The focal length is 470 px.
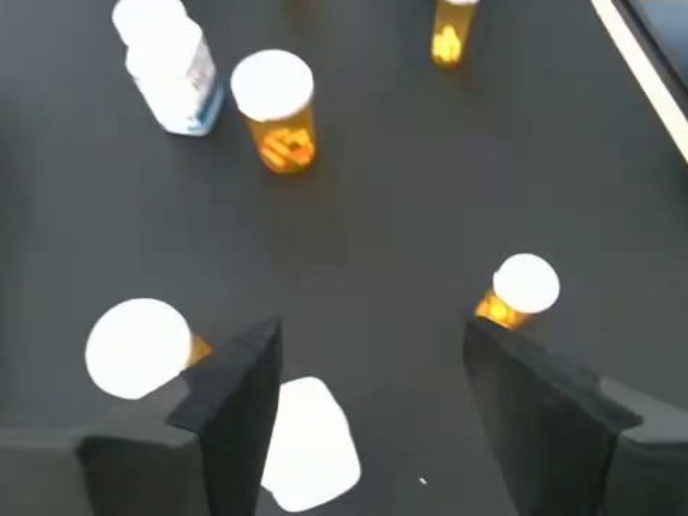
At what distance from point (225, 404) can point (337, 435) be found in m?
0.113

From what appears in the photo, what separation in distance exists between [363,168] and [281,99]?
81 millimetres

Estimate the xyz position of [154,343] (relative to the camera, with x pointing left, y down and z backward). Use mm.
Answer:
(86, 38, -206)

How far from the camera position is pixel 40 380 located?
10.48 inches

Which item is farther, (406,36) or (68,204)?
(406,36)

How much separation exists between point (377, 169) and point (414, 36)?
0.129 m

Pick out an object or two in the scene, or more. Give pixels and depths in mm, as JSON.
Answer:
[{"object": "orange bottle", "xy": [139, 344], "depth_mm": 205}]

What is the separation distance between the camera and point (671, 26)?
0.365m

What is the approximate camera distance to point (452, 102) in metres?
0.340

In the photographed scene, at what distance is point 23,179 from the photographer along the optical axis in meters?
0.326

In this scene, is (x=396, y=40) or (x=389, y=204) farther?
(x=396, y=40)

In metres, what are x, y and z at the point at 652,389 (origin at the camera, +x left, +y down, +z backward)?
(-0.168, 0.071, -0.256)

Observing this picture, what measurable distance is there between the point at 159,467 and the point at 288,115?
0.774 feet

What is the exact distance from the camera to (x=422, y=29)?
0.371m

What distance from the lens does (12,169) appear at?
330 mm

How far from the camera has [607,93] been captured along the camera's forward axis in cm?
33.9

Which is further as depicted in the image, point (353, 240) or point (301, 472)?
point (353, 240)

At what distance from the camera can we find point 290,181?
31.8cm
